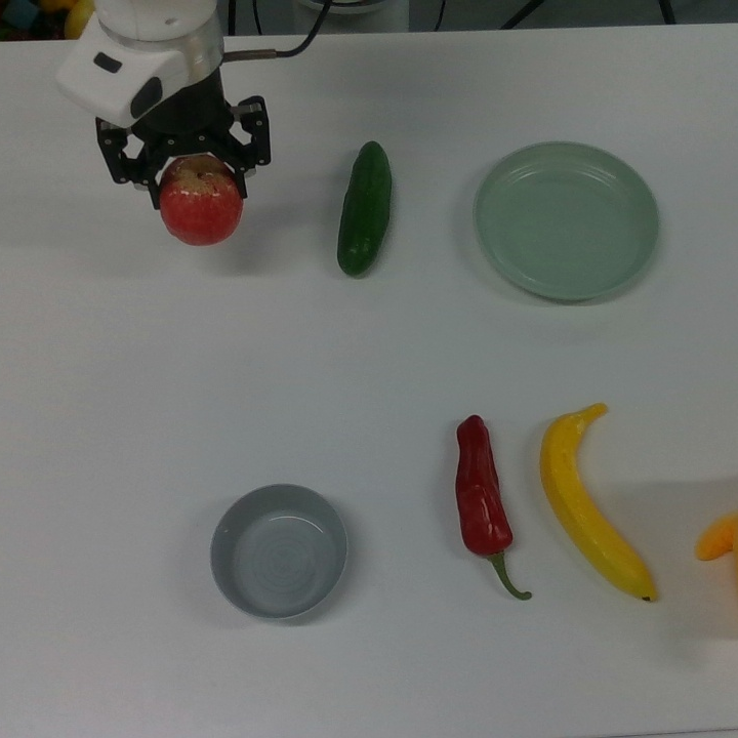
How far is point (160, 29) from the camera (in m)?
0.638
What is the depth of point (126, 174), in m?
0.796
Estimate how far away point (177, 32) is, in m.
0.647
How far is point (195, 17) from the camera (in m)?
0.646
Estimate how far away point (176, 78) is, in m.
0.672
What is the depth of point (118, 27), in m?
0.640
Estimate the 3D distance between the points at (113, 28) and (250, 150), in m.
0.192
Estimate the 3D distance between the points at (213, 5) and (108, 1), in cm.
7.4
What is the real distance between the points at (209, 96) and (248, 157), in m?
0.102
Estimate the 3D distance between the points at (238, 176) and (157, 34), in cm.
20.3
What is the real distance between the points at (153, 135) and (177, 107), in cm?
6.6
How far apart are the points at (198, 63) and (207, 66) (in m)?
0.011
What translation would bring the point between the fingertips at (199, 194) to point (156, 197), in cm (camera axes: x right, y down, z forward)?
-3.3, 0.8, -2.6
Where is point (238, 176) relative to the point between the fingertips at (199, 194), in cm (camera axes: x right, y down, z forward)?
4.1, -1.1, -2.4
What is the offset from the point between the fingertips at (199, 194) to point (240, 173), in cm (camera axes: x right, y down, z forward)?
4.4, -1.3, -2.7
